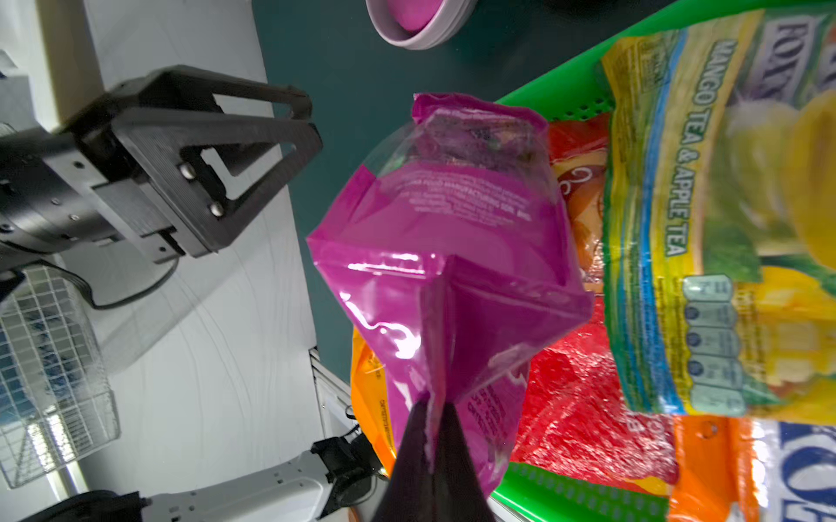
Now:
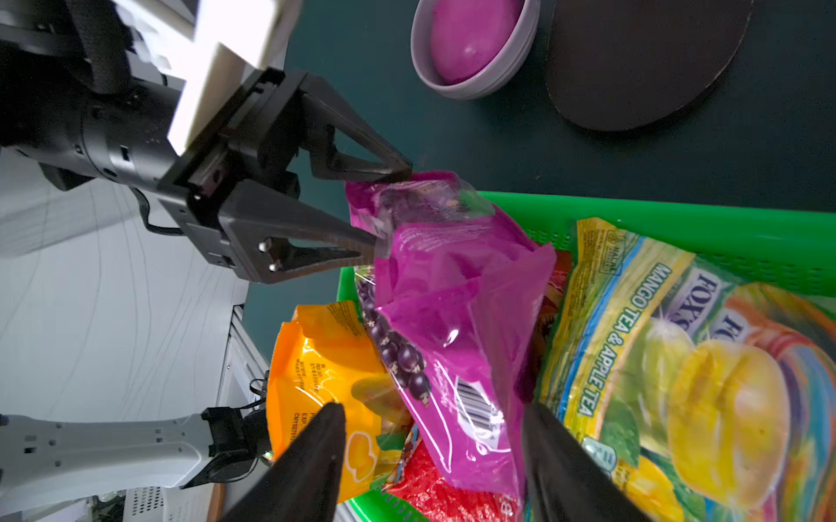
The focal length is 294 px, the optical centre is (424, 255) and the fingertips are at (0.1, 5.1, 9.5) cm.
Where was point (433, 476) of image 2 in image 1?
[540, 427]
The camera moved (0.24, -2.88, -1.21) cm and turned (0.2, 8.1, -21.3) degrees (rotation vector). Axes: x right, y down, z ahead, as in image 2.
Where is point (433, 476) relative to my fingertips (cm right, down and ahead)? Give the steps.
In image 1: (540, 427)
Lens distortion: small, but non-square pixels can throw off triangulation
Depth ≈ 19.3 cm
Right of the camera ≈ 0.6 cm
Down from the camera ≈ 13.6 cm
Offset = (right, down, depth) - fingertips = (0.6, 13.6, 19.3) - (0.1, 5.1, 9.5) = (0.5, 8.5, 9.8) cm
Between the fingers? no
